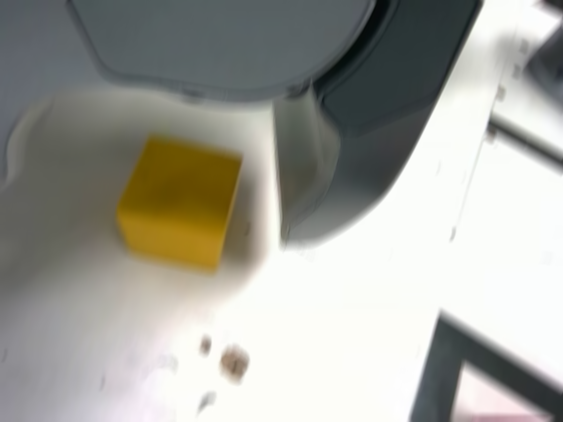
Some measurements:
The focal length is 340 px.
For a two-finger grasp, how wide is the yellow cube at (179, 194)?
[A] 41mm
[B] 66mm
[A] 41mm
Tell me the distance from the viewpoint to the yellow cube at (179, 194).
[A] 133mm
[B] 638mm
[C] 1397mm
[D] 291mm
[A] 133mm
